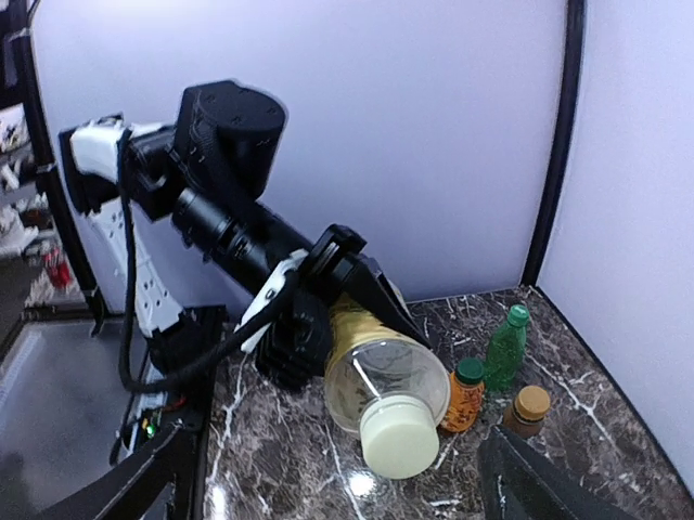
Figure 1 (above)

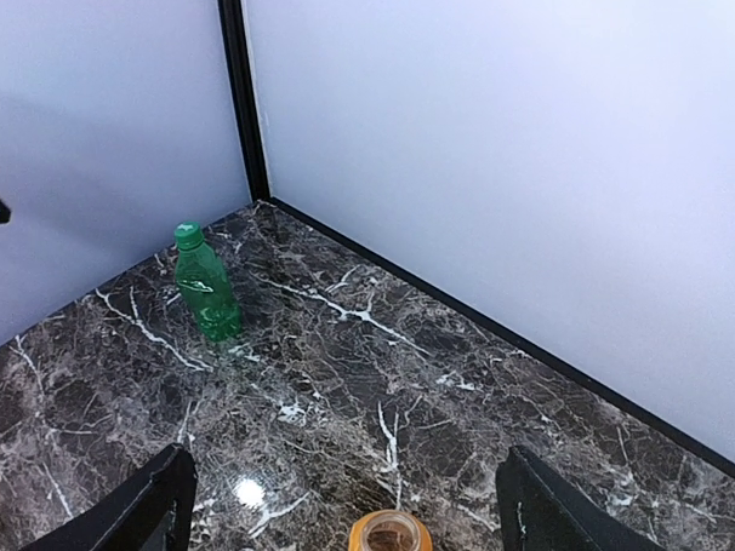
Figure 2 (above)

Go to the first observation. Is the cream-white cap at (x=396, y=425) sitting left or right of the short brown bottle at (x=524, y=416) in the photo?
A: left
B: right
A: left
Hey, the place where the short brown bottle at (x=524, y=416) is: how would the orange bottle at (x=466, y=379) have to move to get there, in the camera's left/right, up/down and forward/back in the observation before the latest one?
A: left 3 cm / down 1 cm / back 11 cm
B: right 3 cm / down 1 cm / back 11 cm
B: right 3 cm / down 1 cm / back 11 cm
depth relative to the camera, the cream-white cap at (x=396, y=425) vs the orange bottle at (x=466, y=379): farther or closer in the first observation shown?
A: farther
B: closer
B: closer
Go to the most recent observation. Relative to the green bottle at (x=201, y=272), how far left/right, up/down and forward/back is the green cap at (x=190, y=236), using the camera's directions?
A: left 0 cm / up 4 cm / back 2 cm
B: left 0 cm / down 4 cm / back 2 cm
A: left 0 cm / up 4 cm / back 2 cm
